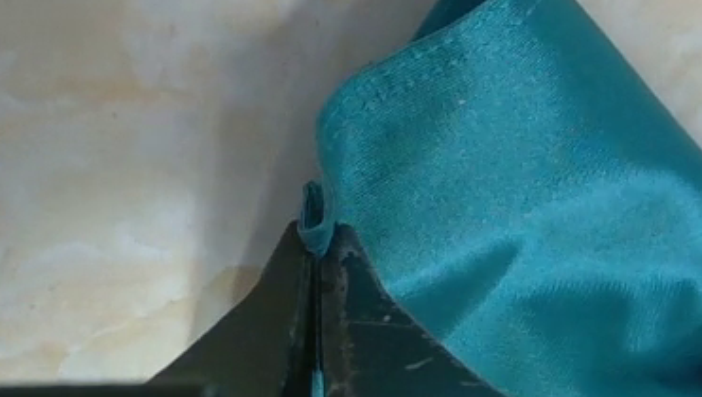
- Give the 3D distance separating pixel column 368, row 309 and pixel column 525, row 299. Give it in millimeters. Tell me briefly.
- As the crow flies, pixel column 368, row 309 to pixel column 525, row 299 is 93 mm.
- Give the 3D distance separating pixel column 201, row 189 and pixel column 453, row 318. Give it in millimeters. Tell me briefly.
- As the crow flies, pixel column 201, row 189 to pixel column 453, row 318 is 64 mm.
- Give the 3D distance separating pixel column 453, row 225 and pixel column 91, row 125. Give it in millimeters. Tell me briefly.
- As the crow flies, pixel column 453, row 225 to pixel column 91, row 125 is 73 mm.
